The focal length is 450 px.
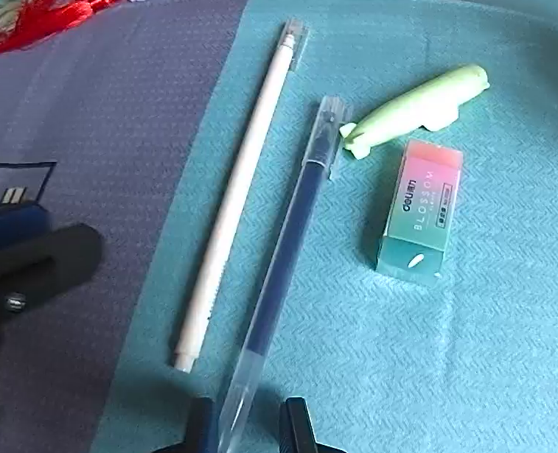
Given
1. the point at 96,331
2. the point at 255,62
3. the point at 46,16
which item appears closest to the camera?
the point at 96,331

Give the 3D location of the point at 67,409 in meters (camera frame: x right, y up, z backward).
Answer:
(-0.071, -0.059, -0.131)

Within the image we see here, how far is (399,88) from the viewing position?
171 mm

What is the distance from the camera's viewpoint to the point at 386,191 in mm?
151

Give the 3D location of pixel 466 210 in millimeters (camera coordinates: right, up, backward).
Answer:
(63, 7, -144)

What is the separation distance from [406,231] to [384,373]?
4.2cm

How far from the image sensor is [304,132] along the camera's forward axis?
0.549 ft

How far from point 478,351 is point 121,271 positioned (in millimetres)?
121

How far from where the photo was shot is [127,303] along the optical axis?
0.478 ft

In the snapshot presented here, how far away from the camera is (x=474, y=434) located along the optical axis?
0.111 m

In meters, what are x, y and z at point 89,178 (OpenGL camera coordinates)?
(-0.076, 0.021, -0.174)

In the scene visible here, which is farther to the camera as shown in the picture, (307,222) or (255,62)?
(255,62)

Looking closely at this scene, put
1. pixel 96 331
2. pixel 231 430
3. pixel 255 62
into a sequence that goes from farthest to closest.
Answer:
pixel 255 62 > pixel 96 331 > pixel 231 430

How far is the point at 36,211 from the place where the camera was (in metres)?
0.140

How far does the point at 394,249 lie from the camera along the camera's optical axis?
0.432ft

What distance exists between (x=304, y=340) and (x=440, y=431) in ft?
0.160

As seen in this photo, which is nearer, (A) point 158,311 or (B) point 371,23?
(A) point 158,311

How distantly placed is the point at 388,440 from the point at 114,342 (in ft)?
0.302

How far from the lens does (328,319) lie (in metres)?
0.134

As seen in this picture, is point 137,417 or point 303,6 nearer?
point 137,417

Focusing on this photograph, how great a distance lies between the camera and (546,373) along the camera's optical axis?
0.116m

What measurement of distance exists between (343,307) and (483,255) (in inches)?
1.93

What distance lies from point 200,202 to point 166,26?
0.110m
